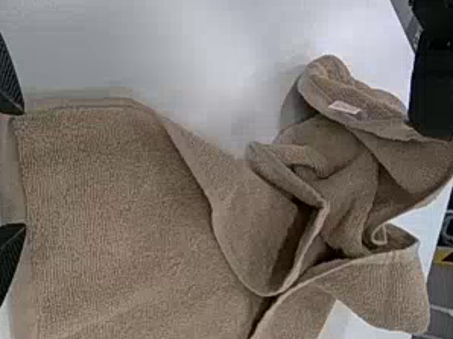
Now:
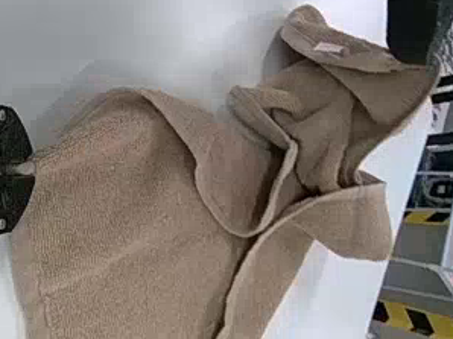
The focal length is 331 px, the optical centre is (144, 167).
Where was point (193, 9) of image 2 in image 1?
[211, 55]
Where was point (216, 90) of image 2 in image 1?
[233, 139]
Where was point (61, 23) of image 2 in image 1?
[72, 71]
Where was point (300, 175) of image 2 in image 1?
[323, 233]
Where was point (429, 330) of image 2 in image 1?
out of view
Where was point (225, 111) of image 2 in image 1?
[243, 161]
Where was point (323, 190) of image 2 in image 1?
[347, 250]
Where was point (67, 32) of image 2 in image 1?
[78, 81]
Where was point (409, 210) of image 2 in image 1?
hidden
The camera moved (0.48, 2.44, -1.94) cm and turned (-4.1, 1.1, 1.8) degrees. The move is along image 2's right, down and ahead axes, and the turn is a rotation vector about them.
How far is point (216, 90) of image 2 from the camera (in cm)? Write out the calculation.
In image 1: (233, 139)
Lens distortion: small
Without the rotation = (233, 139) rotated by (4.1, -1.1, -1.8) degrees = (226, 112)
Disparity in y = 112 - 90 = 22 px
Pixels from centre = 112 - 167 = -55 px
Depth = (focal length · move down - pixels from centre · move ahead) / disparity = (331 · 2.44 - (-55) · (-1.94)) / 22 = (807.64 - 106.7) / 22 = 700.94 / 22 = 31.9 cm
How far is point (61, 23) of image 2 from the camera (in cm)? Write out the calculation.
In image 1: (72, 71)
Lens distortion: small
Without the rotation = (72, 71) rotated by (4.1, -1.1, -1.8) degrees = (60, 47)
Disparity in y = 47 - 23 = 24 px
Pixels from centre = 47 - 167 = -120 px
Depth = (focal length · move down - pixels from centre · move ahead) / disparity = (331 · 2.44 - (-120) · (-1.94)) / 24 = (807.64 - 232.8) / 24 = 574.84 / 24 = 24.0 cm
